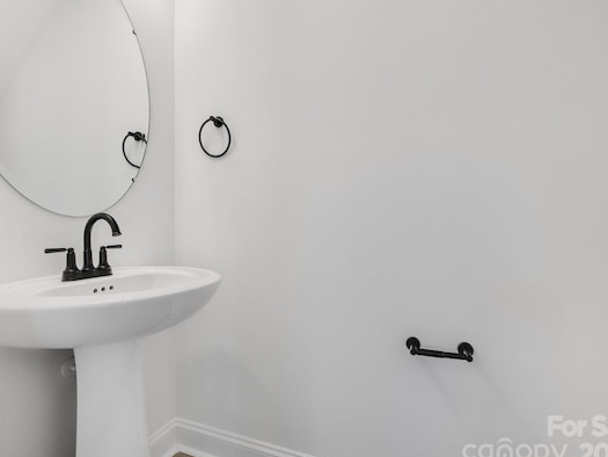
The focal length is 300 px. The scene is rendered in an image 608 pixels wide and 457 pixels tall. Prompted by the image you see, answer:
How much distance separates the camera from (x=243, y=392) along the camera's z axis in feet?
4.22

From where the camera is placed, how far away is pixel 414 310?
1060 mm

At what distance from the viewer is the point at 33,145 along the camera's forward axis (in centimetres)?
92

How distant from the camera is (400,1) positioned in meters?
1.09

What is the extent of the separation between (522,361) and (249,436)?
110 centimetres

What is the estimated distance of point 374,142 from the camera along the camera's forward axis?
3.67 feet

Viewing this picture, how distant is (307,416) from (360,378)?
0.28 metres

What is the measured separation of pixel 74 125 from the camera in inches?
40.8

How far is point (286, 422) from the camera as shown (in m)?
1.21

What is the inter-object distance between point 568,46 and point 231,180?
1.24 meters

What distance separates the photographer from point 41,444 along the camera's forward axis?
0.90 meters

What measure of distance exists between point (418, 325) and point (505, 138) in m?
0.68

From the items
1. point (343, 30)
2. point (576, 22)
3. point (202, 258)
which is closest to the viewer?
point (576, 22)

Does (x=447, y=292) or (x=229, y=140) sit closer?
(x=447, y=292)

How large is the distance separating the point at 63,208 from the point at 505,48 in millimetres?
1542

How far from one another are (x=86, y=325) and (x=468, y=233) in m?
1.10

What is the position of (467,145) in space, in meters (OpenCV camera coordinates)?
(0.54, -0.27, 1.02)

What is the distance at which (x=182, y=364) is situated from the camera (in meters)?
1.42

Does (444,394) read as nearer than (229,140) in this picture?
Yes

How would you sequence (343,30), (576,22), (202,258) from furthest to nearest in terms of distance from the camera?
(202,258)
(343,30)
(576,22)

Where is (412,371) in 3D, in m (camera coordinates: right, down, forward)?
(0.39, 0.51, 1.06)

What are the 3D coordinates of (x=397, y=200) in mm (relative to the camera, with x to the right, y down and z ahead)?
(337, -101, 1088)

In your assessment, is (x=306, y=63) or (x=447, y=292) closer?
(x=447, y=292)
